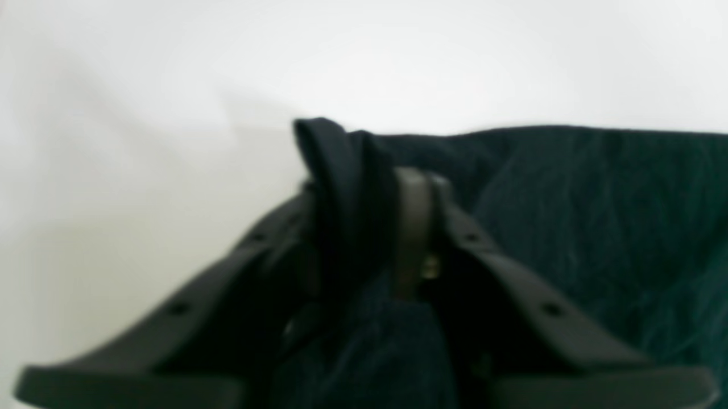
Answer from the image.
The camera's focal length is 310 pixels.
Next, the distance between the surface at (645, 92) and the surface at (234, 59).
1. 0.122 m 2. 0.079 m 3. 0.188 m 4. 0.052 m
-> 3
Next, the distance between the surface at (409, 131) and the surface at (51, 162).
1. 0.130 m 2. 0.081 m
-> 1
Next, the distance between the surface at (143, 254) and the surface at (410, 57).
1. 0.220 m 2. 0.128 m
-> 2
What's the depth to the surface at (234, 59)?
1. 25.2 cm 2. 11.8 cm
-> 2
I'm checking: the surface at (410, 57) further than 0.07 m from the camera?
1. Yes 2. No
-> 1
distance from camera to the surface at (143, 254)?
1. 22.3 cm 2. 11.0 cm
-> 2
